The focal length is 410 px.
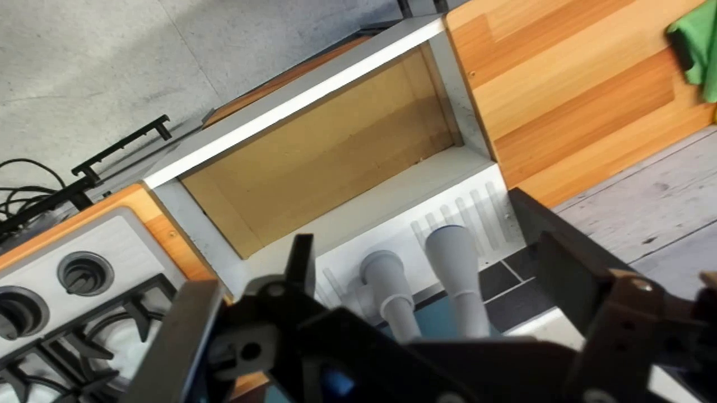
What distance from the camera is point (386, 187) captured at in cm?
52.4

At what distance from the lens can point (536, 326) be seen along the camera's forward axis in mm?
396

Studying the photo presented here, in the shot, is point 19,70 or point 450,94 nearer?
point 450,94

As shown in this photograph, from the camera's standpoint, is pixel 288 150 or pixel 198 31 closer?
pixel 288 150

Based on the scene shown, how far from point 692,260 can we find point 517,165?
6.59 inches

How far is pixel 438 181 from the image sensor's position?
472mm

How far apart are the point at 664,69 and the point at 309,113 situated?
37.2 centimetres

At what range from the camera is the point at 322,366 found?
9.5cm

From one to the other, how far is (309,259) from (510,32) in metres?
0.340

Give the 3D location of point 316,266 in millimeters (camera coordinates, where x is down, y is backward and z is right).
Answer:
(71, -455, -47)

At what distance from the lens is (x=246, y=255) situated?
538 mm

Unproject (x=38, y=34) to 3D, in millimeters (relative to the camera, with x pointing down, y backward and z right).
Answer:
(-332, -812, -633)

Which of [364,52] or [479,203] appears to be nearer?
[364,52]

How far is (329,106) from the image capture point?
1.572ft

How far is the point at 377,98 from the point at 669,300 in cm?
40.0

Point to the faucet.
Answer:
(455, 258)

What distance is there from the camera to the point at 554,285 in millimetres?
148

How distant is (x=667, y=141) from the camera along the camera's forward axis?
1.461 feet
